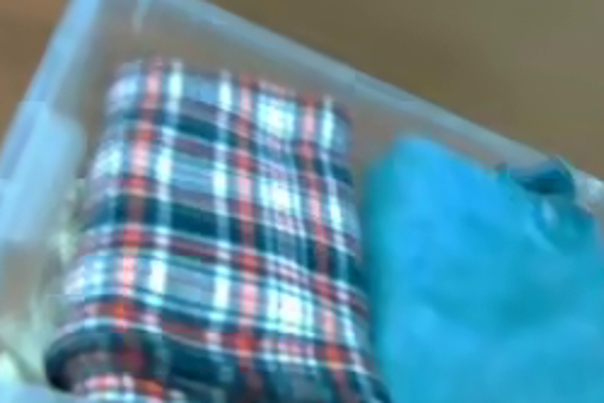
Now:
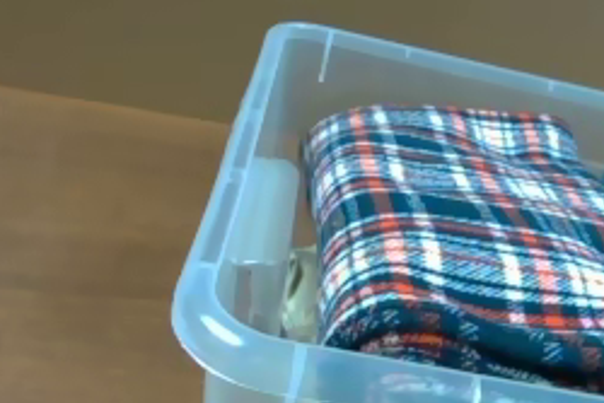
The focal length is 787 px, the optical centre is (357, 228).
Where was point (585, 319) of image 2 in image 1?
[267, 342]
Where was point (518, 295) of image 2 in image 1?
[220, 316]
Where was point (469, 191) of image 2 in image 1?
[221, 197]
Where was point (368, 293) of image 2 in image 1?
[92, 311]
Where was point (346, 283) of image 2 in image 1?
[80, 292]
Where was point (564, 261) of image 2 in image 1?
[269, 286]
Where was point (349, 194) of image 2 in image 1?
[112, 189]
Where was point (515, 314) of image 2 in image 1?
[212, 333]
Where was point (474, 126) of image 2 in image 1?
[260, 105]
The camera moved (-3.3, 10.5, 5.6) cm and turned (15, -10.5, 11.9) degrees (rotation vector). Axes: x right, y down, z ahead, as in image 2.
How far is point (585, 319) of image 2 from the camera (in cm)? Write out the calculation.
Match in image 1: (267, 342)
Lens distortion: small
With the camera's turn undone = (267, 342) rotated by (-15, 10.5, -11.9) degrees = (460, 567)
Parallax in y = 567 - 319 = 248 px
Pixels from centre = 567 - 228 = 339 px
Depth = (focal length · move down - pixels from centre · move ahead) / parallax = (787 · 10.5 - 339 · 5.6) / 248 = (8263.5 - 1898.4) / 248 = 6365.1 / 248 = 25.7 cm
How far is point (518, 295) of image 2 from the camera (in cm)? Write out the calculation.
Match in image 1: (220, 316)
Lens distortion: small
With the camera's turn undone = (220, 316) rotated by (-15, 10.5, -11.9) degrees = (405, 546)
Parallax in y = 546 - 295 = 251 px
Pixels from centre = 546 - 228 = 318 px
Depth = (focal length · move down - pixels from centre · move ahead) / parallax = (787 · 10.5 - 318 · 5.6) / 251 = (8263.5 - 1780.8) / 251 = 6482.7 / 251 = 25.8 cm
